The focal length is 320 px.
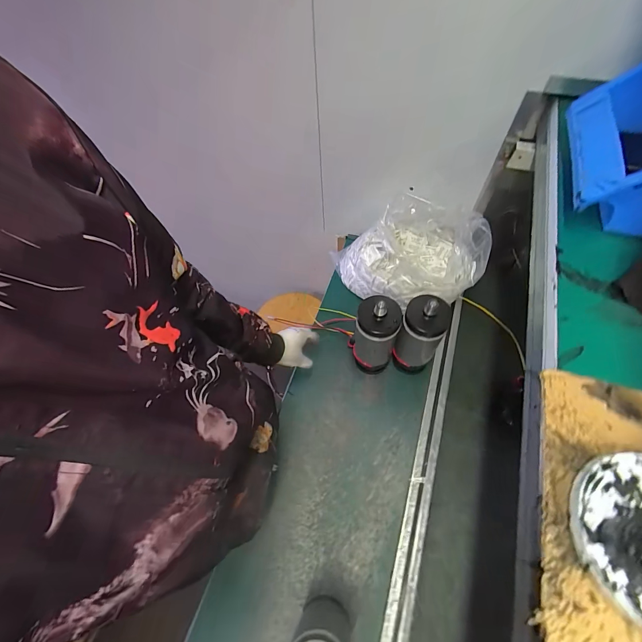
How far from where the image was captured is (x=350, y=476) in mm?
643

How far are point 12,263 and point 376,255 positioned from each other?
0.66 meters

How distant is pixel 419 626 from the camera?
53.1 cm

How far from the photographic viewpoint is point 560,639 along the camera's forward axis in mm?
219

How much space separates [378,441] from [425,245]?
48.5 cm

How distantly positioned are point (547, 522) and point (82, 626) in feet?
1.17

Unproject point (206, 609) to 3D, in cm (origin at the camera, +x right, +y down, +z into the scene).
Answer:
(-20.9, 52.4, 58.8)

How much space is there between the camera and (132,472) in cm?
23.3

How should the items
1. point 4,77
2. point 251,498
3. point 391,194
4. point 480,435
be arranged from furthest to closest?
1. point 391,194
2. point 480,435
3. point 251,498
4. point 4,77

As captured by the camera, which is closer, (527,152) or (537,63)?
(537,63)

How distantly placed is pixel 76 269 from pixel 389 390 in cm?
63.1

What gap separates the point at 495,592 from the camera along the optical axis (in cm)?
52.4

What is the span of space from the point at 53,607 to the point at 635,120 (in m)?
0.76

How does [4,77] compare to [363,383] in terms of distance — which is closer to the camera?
[4,77]

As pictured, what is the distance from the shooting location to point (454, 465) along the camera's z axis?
2.089ft

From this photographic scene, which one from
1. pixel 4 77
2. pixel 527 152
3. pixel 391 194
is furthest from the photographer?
pixel 391 194

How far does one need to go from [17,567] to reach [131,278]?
17.7 centimetres

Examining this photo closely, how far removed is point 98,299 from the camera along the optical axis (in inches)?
7.96

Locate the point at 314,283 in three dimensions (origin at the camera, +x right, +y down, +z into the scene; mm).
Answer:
(-21, -128, 1105)

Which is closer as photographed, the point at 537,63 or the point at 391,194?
the point at 537,63

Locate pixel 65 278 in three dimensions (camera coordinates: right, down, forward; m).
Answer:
(-0.144, -0.024, 0.182)

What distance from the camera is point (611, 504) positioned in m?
0.25

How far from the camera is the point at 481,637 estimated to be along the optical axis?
0.51 metres
